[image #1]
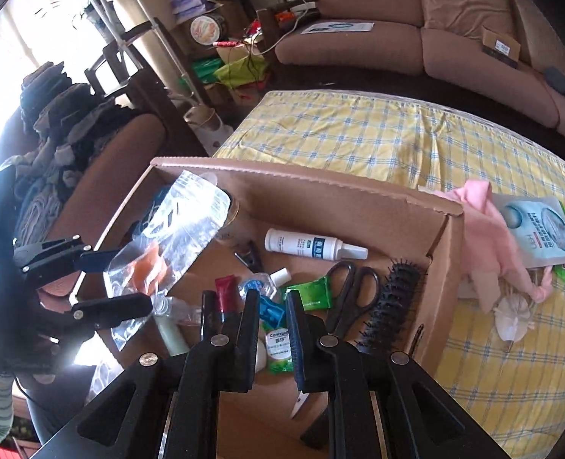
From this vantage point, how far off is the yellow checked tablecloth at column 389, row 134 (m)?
0.303 m
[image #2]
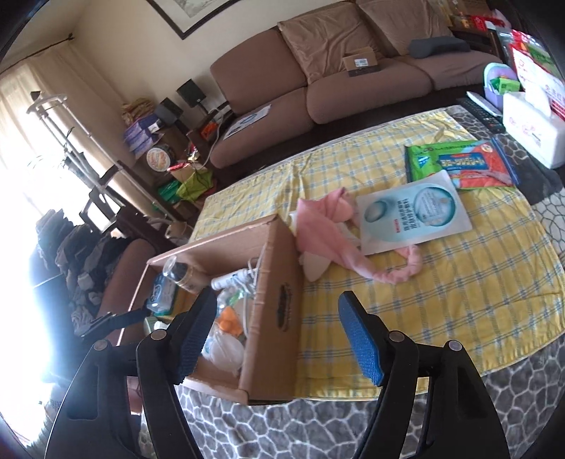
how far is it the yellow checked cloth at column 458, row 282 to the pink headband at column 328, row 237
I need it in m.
0.190 m
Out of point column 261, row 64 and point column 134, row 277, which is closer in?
point column 134, row 277
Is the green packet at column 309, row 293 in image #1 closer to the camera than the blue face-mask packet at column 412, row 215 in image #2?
yep
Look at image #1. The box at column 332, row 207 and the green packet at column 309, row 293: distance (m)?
0.083 m
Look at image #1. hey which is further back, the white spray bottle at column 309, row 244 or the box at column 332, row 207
the white spray bottle
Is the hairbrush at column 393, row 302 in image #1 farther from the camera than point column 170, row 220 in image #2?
nope
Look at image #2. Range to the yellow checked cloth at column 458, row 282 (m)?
0.188 m
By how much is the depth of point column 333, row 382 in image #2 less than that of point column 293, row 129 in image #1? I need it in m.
0.167 m
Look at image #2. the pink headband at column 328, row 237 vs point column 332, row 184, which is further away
point column 332, row 184
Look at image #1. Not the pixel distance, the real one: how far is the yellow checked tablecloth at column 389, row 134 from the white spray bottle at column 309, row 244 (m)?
0.220 m
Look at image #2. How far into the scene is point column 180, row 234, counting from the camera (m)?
1.236 m
